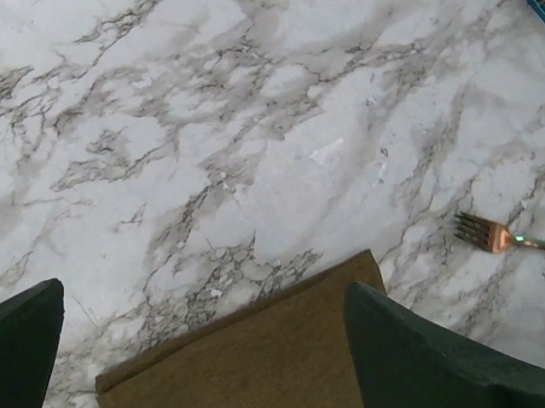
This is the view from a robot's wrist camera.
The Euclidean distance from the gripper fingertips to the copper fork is 13 inches.
